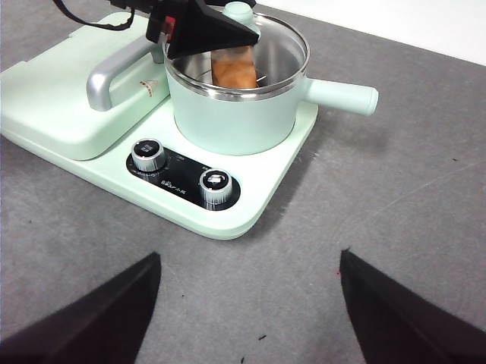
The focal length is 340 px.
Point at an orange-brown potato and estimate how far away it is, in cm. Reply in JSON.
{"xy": [234, 69], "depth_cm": 36.6}
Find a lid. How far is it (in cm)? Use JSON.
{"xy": [283, 45], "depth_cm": 40.6}
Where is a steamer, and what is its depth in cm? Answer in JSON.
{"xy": [235, 114], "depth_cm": 34.6}
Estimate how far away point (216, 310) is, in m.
0.338
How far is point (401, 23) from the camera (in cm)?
67.0
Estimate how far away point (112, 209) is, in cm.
40.5
